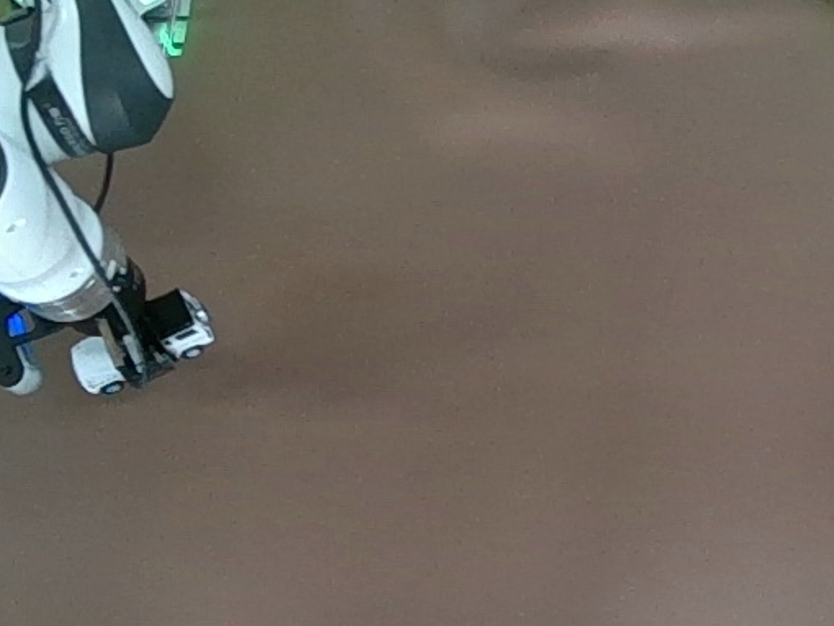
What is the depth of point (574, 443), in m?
1.099
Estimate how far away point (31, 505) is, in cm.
108.1
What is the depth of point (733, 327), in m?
1.143
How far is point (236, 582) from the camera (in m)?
1.053
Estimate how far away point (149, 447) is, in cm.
110.0
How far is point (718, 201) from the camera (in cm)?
118.9
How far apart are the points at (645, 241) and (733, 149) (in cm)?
15.4
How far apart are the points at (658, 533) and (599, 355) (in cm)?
20.1
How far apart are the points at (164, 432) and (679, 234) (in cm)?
59.1
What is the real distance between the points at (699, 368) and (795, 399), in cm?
10.5
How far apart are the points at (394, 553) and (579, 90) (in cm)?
56.6
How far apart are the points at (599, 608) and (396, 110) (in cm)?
61.1
